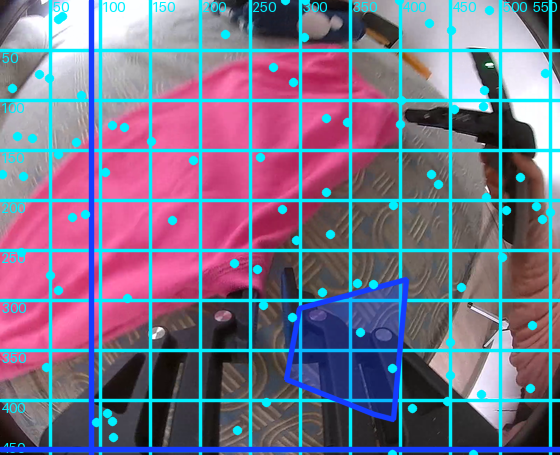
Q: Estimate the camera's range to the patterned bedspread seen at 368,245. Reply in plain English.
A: 170 millimetres or so.
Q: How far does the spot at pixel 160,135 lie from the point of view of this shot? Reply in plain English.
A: Approximately 168 millimetres.
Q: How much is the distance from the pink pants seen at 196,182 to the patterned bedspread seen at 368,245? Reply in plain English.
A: Approximately 147 millimetres.
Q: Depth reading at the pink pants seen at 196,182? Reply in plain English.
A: That's 151 millimetres.
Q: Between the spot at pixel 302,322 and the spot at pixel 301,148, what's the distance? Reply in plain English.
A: I'd say 133 millimetres.
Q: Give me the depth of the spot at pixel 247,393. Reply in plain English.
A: It's roughly 113 millimetres from the lens.
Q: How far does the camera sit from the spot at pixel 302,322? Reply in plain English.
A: I'd estimate 77 millimetres.
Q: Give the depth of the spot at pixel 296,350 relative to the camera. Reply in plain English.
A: The spot at pixel 296,350 sits about 68 millimetres away.
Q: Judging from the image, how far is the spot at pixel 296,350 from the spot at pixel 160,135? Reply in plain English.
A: Roughly 197 millimetres.
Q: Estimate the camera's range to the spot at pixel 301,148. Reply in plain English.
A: Depth: 165 millimetres.
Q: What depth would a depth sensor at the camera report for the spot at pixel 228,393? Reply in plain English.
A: About 111 millimetres from the camera.
